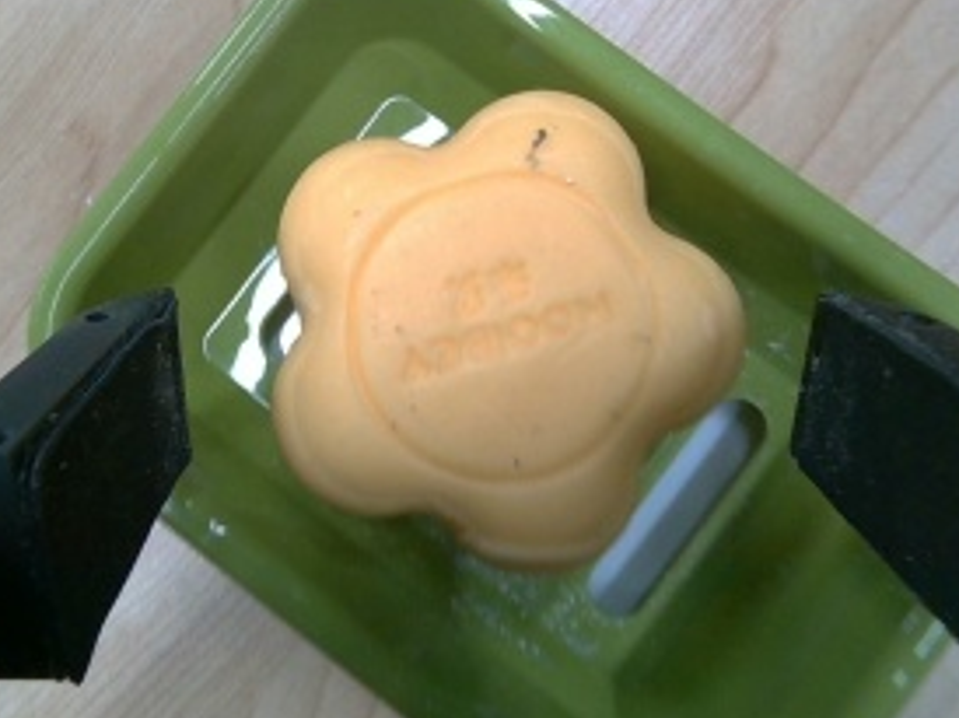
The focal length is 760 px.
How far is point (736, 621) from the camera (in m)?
0.12
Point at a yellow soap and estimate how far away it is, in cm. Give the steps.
Position in the image: (523, 327)
Edge pixels: (501, 561), (520, 96)
Apparent span = sqrt((520 - 501)**2 + (561 - 96)**2) = 465 px
Real span ~ 6.1 cm
Depth = focal length * real span / apparent span = 760 * 6.1 / 465 = 10.0 cm
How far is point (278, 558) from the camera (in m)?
0.10
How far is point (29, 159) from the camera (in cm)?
14.8
